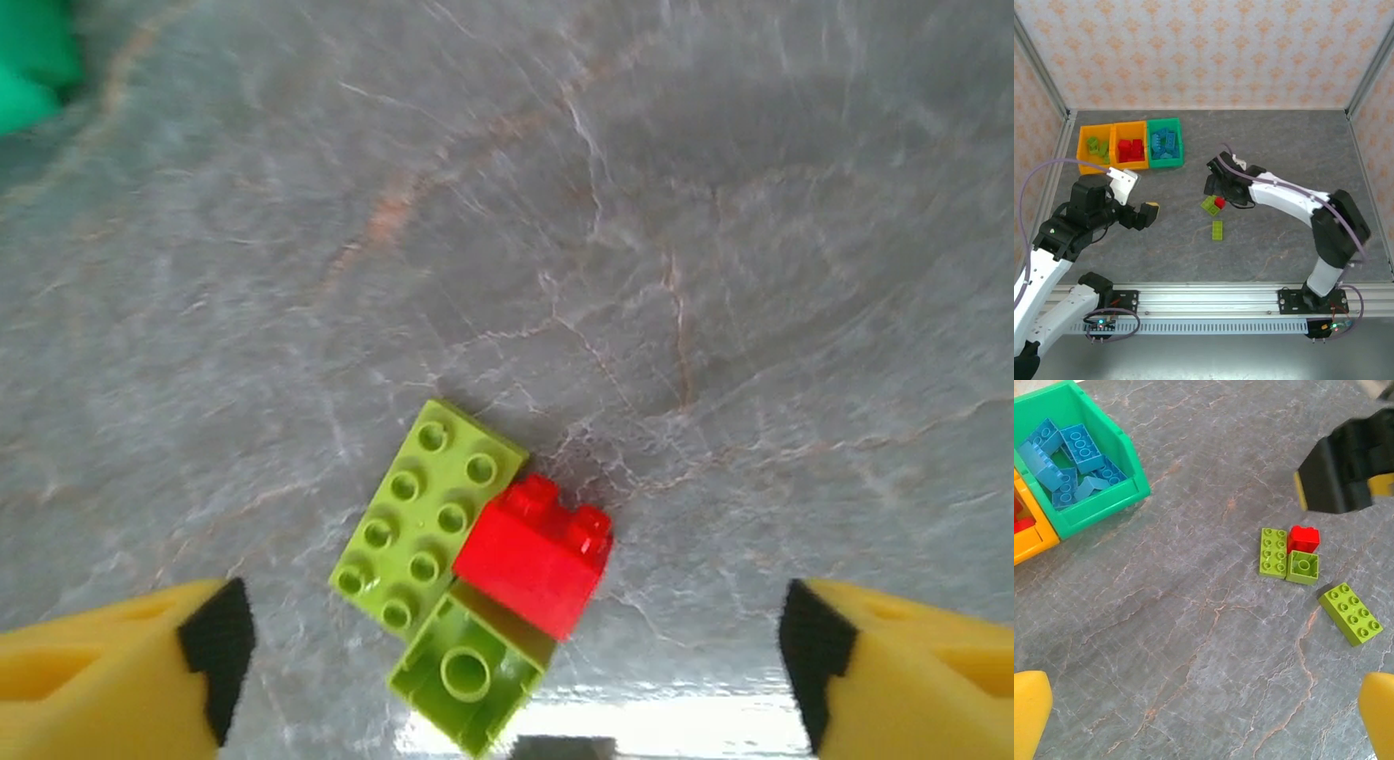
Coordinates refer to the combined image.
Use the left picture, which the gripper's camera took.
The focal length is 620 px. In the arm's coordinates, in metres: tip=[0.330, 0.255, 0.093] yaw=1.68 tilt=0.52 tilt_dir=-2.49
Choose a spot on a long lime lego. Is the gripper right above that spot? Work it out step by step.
Long lime lego: pixel (425, 515)
Going straight down, the gripper lands at: (584, 517)
Error right in the picture ≈ -0.046 m
Error up in the picture ≈ -0.005 m
Picture right, in the arm's axes = (cos(yaw), sin(yaw)) = (cos(1.68), sin(1.68)) = (-0.109, 0.994)
Picture up, in the arm's axes = (-sin(yaw), cos(yaw)) = (-0.994, -0.109)
Move = error right · picture right + error up · picture up = -0.046 · (-0.109, 0.994) + (-0.005) · (-0.994, -0.109) = (0.010, -0.045) m
Target = tip + move = (0.330, 0.255) + (0.010, -0.045) = (0.340, 0.210) m
Distance to move = √(0.010² + (-0.045)²) = 0.046 m
Lined up (within 0.02 m)? 0.046 ≥ 0.02, so no
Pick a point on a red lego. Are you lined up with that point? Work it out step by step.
Red lego: pixel (534, 554)
Going straight down, the gripper lands at: (584, 517)
Error right in the picture ≈ -0.010 m
Error up in the picture ≈ -0.007 m
Picture right, in the arm's axes = (cos(yaw), sin(yaw)) = (cos(1.68), sin(1.68)) = (-0.109, 0.994)
Picture up, in the arm's axes = (-sin(yaw), cos(yaw)) = (-0.994, -0.109)
Move = error right · picture right + error up · picture up = -0.010 · (-0.109, 0.994) + (-0.007) · (-0.994, -0.109) = (0.008, -0.009) m
Target = tip + move = (0.330, 0.255) + (0.008, -0.009) = (0.338, 0.246) m
Distance to move = √(0.008² + (-0.009)²) = 0.012 m
Lined up (within 0.02 m)? 0.012 < 0.02, so yes
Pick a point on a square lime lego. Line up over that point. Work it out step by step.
Square lime lego: pixel (468, 672)
Going straight down, the gripper lands at: (584, 517)
Error right in the picture ≈ -0.031 m
Error up in the picture ≈ -0.044 m
Picture right, in the arm's axes = (cos(yaw), sin(yaw)) = (cos(1.68), sin(1.68)) = (-0.109, 0.994)
Picture up, in the arm's axes = (-sin(yaw), cos(yaw)) = (-0.994, -0.109)
Move = error right · picture right + error up · picture up = -0.031 · (-0.109, 0.994) + (-0.044) · (-0.994, -0.109) = (0.047, -0.026) m
Target = tip + move = (0.330, 0.255) + (0.047, -0.026) = (0.377, 0.229) m
Distance to move = √(0.047² + (-0.026)²) = 0.054 m
Already lined up (within 0.02 m)? 0.054 ≥ 0.02, so no
